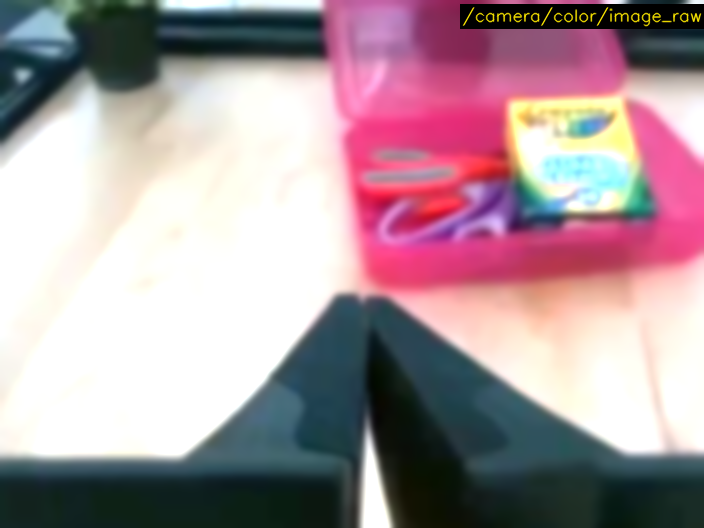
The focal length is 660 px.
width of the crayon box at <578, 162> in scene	2.8 inches
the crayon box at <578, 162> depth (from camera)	15.3 inches
